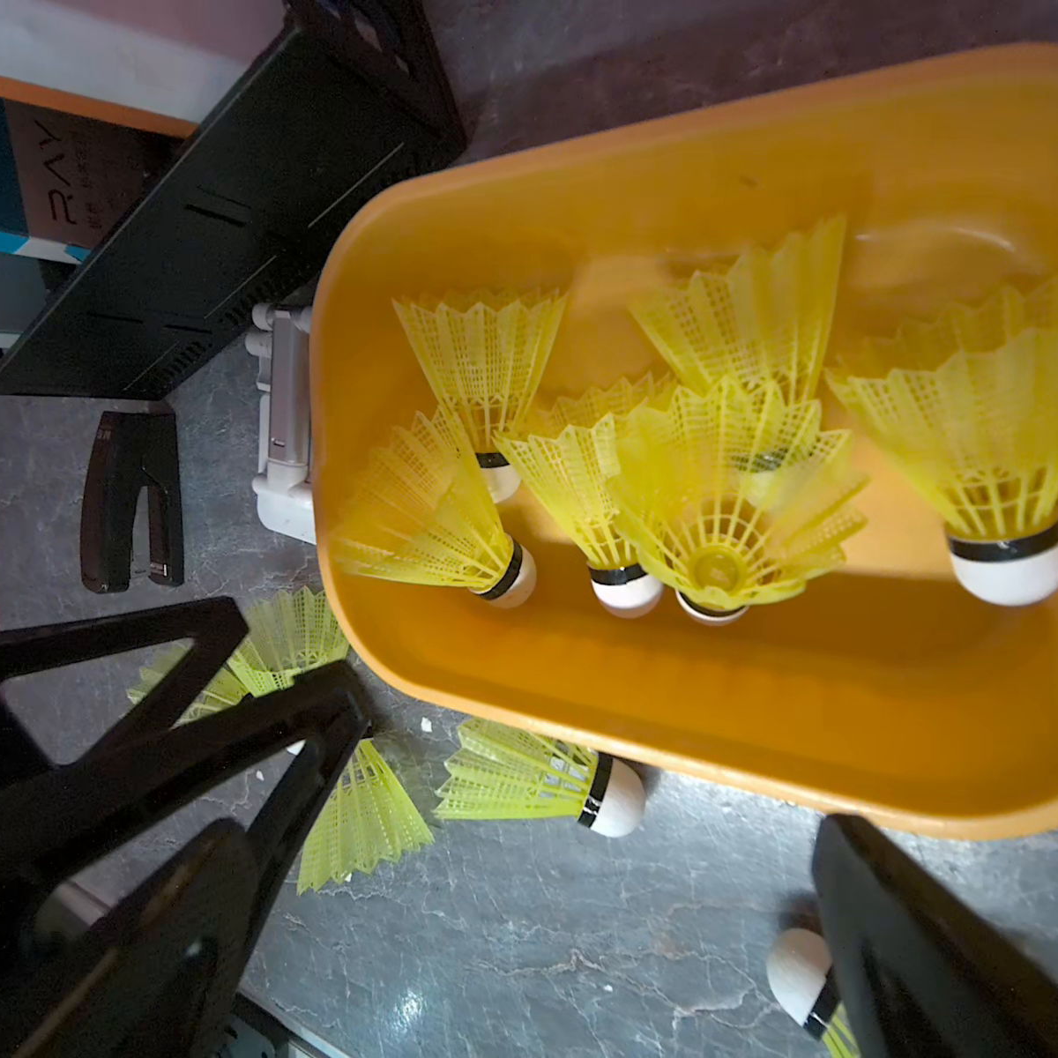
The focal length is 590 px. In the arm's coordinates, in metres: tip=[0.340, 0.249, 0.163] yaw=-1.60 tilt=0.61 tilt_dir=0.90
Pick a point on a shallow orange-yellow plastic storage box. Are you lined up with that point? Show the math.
Shallow orange-yellow plastic storage box: at (903, 703)
Going straight down, the gripper lands at: (726, 624)
Offset right in the picture: about 0.056 m
Offset up in the picture: about -0.011 m
Picture right, in the arm's axes = (cos(yaw), sin(yaw)) = (cos(-1.60), sin(-1.60)) = (-0.029, -1.000)
Picture up, in the arm's axes = (-sin(yaw), cos(yaw)) = (1.000, -0.029)
Move = offset right * picture right + offset up * picture up = 0.056 * (-0.029, -1.000) + (-0.011) * (1.000, -0.029) = (-0.013, -0.056) m
Goal = tip + move = (0.340, 0.249) + (-0.013, -0.056) = (0.327, 0.193) m
Length of the move = sqrt((-0.013)^2 + (-0.056)^2) = 0.057 m
Lined up (within 0.02 m)? 0.057 >= 0.02, so no
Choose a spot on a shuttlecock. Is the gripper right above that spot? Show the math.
Shuttlecock: at (967, 394)
Going straight down, the gripper lands at: (726, 624)
Offset right in the picture: about 0.062 m
Offset up in the picture: about 0.073 m
Picture right, in the arm's axes = (cos(yaw), sin(yaw)) = (cos(-1.60), sin(-1.60)) = (-0.029, -1.000)
Picture up, in the arm's axes = (-sin(yaw), cos(yaw)) = (1.000, -0.029)
Move = offset right * picture right + offset up * picture up = 0.062 * (-0.029, -1.000) + 0.073 * (1.000, -0.029) = (0.071, -0.064) m
Goal = tip + move = (0.340, 0.249) + (0.071, -0.064) = (0.411, 0.185) m
Length of the move = sqrt(0.071^2 + (-0.064)^2) = 0.096 m
Lined up (within 0.02 m)? 0.096 >= 0.02, so no
